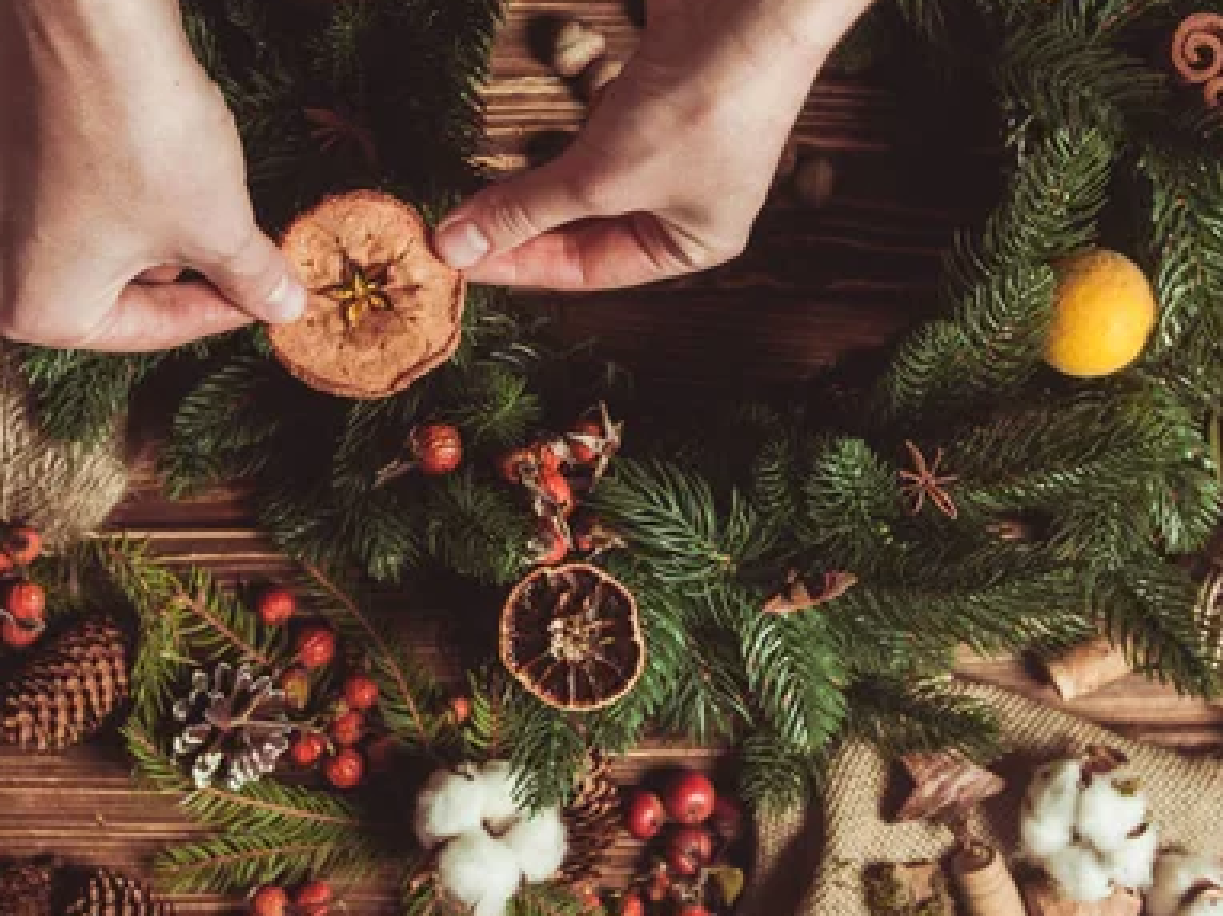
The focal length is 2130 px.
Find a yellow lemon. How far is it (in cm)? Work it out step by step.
Location: (1099, 315)
Opposite edges: (1080, 376), (1118, 254)
Span in the image = √((1118 − 1080)² + (376 − 254)²) = 128 px
Actual span ≈ 4.5 cm
Distance = focal length × actual span ÷ span in the image = 2130 × 4.5 ÷ 128 = 74.9 cm
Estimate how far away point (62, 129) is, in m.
0.60
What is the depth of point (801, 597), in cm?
76.4
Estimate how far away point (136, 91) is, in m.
0.59
